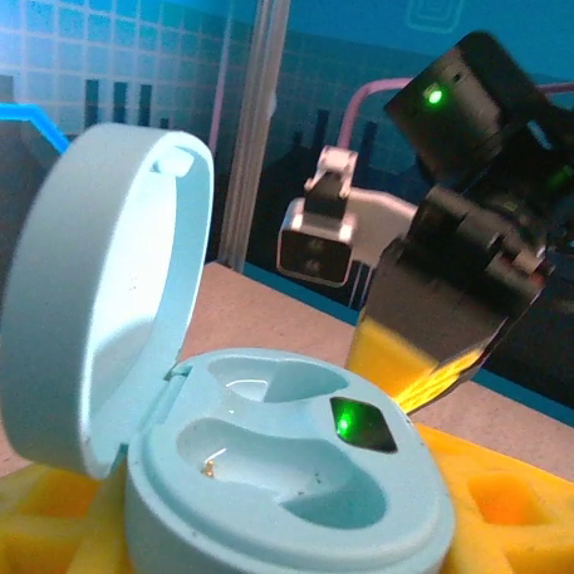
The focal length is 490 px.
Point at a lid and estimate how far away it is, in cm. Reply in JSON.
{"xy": [79, 342], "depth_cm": 4.5}
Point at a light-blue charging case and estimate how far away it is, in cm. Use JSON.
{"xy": [238, 491], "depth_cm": 5.0}
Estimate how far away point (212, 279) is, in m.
0.83
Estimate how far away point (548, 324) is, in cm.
67.2
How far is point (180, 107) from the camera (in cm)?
72.5
